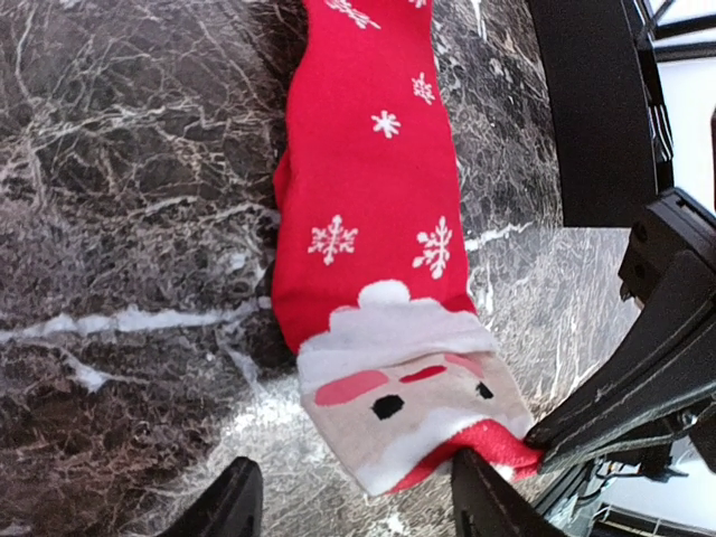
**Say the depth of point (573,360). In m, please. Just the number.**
0.305

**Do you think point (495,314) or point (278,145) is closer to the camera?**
point (278,145)

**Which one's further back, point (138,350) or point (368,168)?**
point (368,168)

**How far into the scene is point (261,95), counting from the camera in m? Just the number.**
0.106

